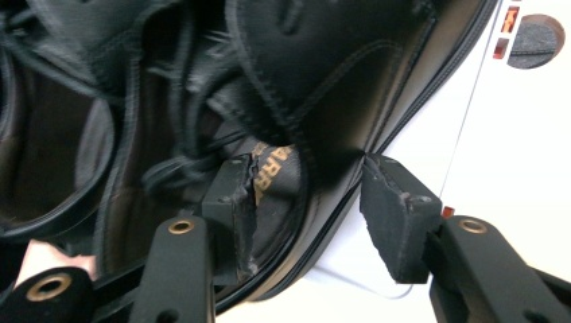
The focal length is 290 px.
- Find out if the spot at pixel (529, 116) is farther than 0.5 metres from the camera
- No.
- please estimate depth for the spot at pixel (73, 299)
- The camera is separated from the spot at pixel (73, 299) by 0.055 metres.
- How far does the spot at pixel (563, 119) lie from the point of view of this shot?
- In camera coordinates, the spot at pixel (563, 119) has a depth of 0.260 metres.
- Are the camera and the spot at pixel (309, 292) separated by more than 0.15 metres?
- Yes.
